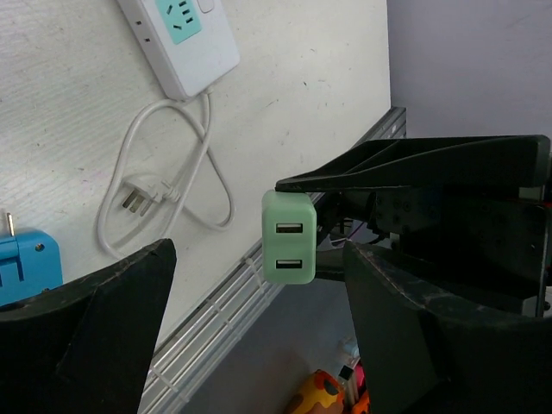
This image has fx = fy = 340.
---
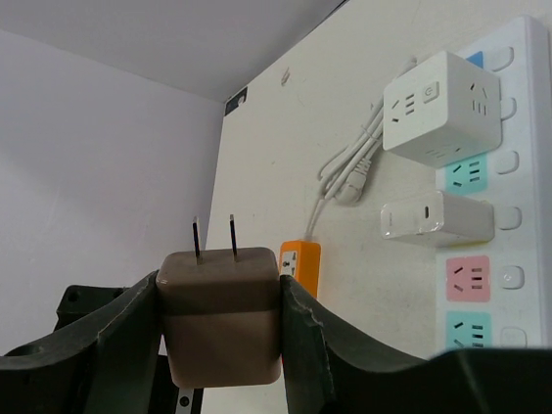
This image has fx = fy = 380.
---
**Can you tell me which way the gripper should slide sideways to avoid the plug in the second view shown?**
left

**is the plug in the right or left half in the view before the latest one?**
left

